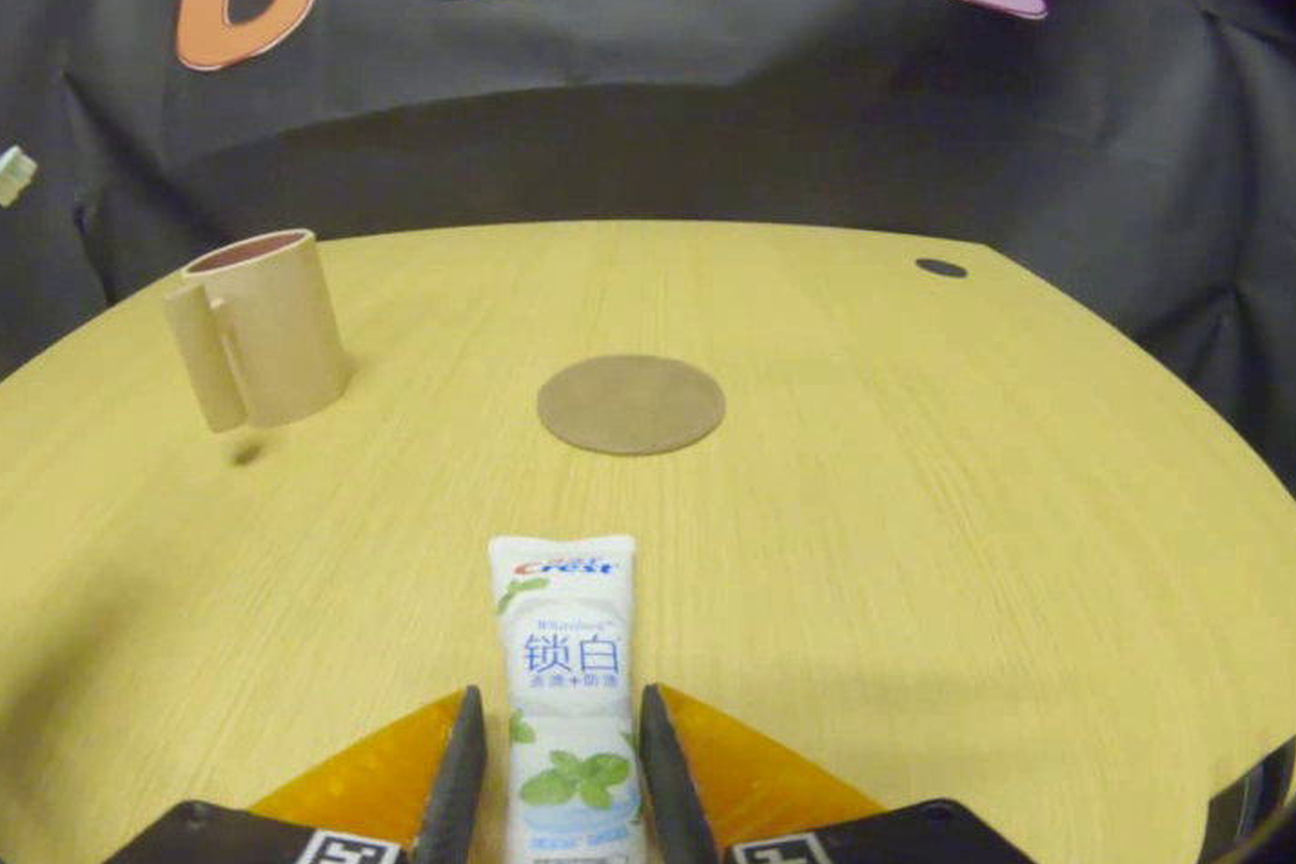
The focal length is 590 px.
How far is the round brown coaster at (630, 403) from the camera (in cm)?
30.3
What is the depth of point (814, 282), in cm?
44.0
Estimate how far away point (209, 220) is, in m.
0.71
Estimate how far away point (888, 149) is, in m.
0.49
